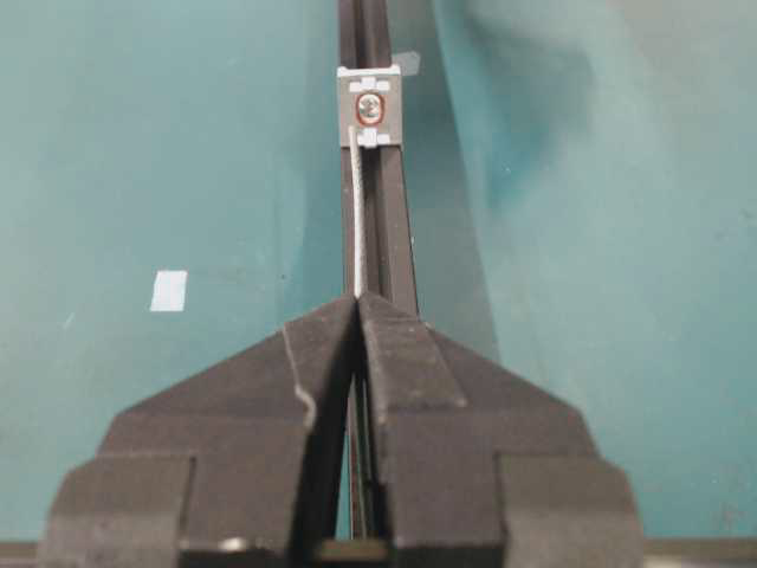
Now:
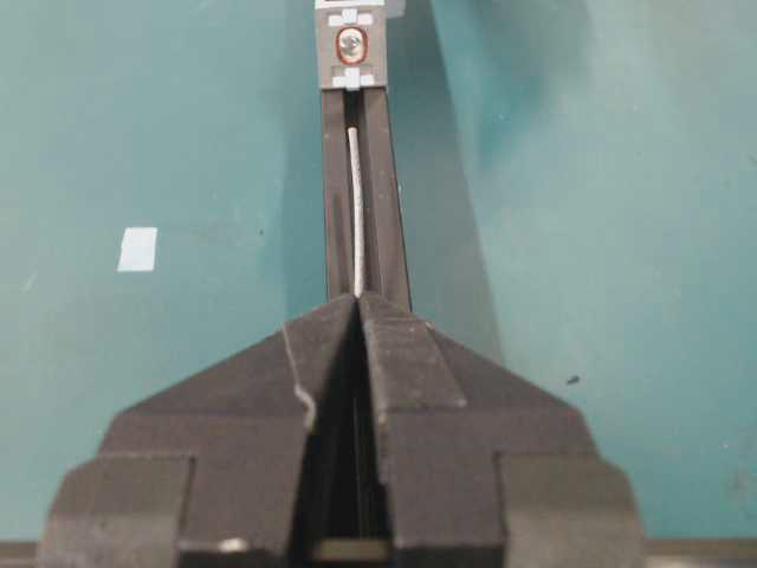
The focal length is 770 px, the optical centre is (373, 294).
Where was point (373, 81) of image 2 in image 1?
[389, 139]
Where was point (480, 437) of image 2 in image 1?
on the gripper
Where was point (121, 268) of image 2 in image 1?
[153, 308]
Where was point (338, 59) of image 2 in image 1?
[358, 121]
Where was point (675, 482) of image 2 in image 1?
[668, 514]
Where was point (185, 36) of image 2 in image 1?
[214, 95]
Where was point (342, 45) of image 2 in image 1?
[361, 107]
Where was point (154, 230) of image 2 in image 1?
[184, 273]
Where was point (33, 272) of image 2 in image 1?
[72, 311]
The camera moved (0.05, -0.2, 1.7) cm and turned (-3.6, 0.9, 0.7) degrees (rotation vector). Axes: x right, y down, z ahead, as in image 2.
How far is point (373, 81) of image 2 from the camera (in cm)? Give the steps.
Match in image 1: (389, 139)
Lens distortion: small
With the camera's turn undone = (389, 139) rotated by (3.6, -0.9, -0.7) degrees = (375, 88)
Disparity in y = 88 - 81 = 7 px, too small to triangulate
Depth ≈ 22.2 cm
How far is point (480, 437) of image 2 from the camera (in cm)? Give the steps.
Match in image 1: it moves with the camera, so can't triangulate
Depth ≈ 7.6 cm
